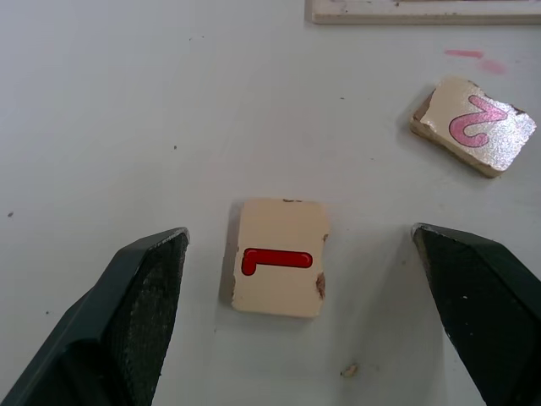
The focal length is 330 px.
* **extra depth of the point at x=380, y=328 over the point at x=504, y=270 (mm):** 28
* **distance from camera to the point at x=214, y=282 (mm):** 102
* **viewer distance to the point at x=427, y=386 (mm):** 88
